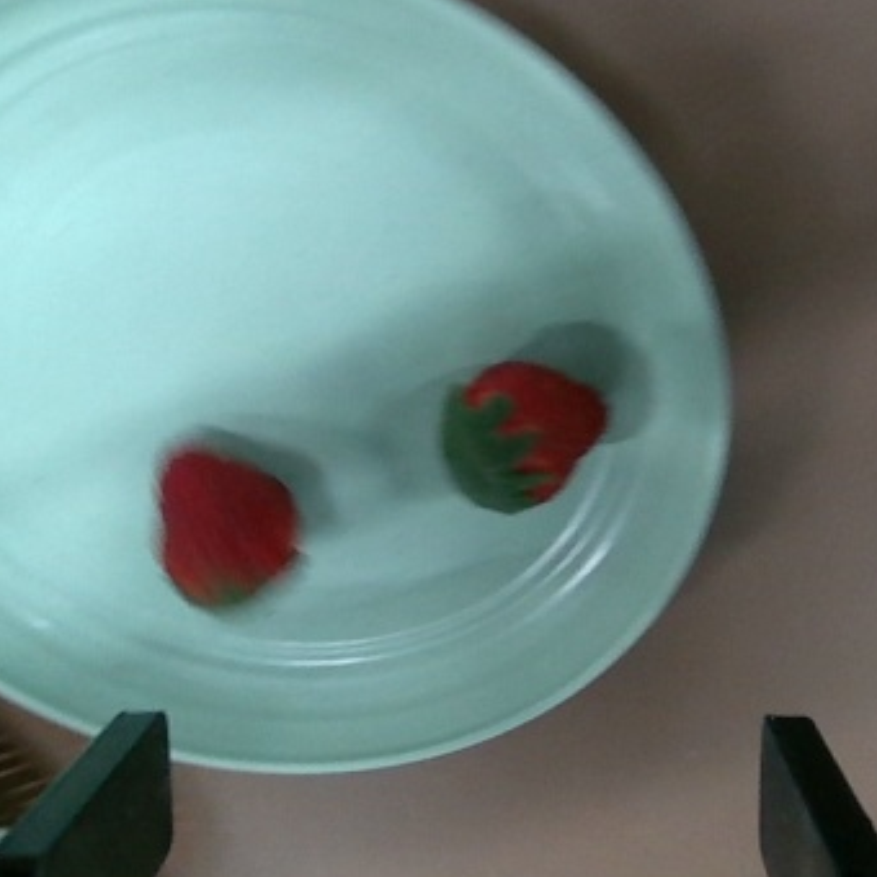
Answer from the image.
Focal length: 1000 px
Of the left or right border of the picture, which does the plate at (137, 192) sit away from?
Right.

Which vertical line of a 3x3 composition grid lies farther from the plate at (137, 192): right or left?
Right.

